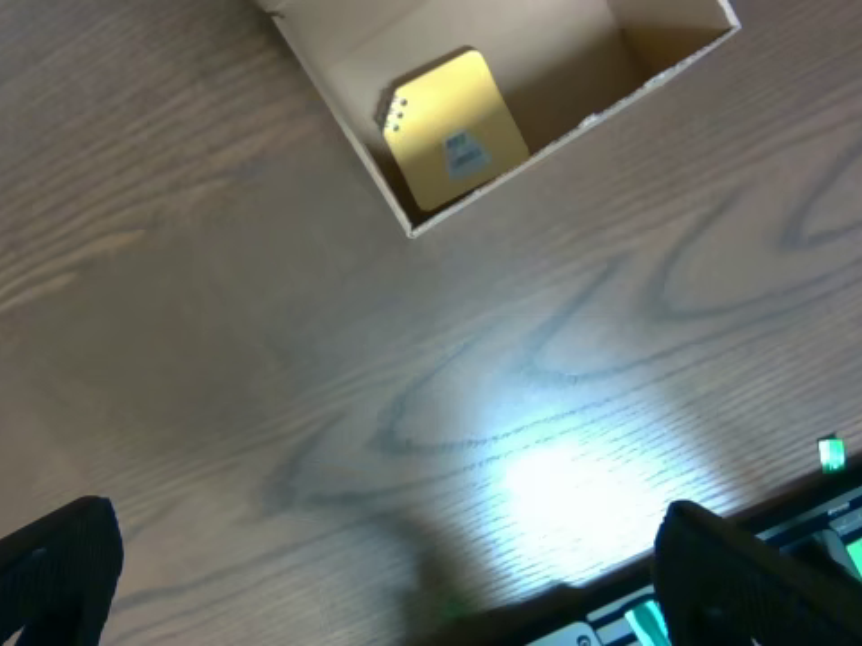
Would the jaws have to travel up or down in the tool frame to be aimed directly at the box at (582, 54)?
up
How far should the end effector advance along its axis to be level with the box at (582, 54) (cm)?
about 34.9 centimeters
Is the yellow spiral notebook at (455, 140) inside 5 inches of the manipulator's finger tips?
no
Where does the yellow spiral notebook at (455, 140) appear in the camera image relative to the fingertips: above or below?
above
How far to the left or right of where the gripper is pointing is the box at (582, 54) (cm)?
right by 13.2 centimeters
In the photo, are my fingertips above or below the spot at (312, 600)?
above
